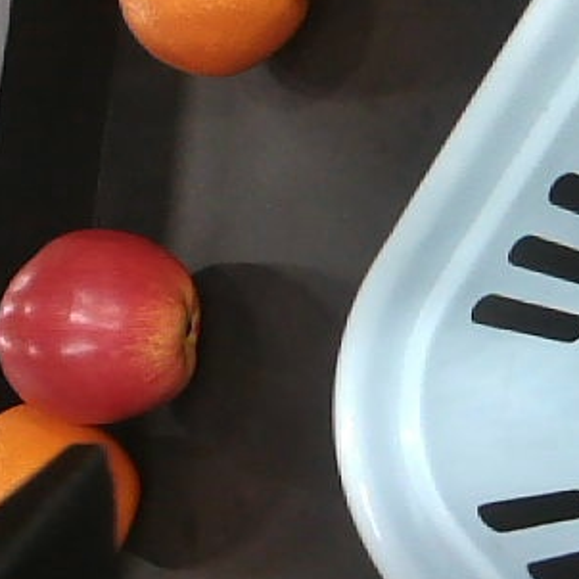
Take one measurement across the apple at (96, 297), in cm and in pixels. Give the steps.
True size ~ 9.0 cm
Edge pixels: (96, 229), (96, 422)
Apparent size = 422 - 229 = 193 px
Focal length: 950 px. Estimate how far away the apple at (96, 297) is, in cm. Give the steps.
Depth = focal length * true size / apparent size = 950 * 9.0 / 193 = 44.3 cm
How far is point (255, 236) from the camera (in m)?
0.47
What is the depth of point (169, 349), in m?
0.44
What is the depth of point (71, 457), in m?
0.11
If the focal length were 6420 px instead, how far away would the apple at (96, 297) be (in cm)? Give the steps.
Depth = focal length * true size / apparent size = 6420 * 9.0 / 193 = 299.4 cm
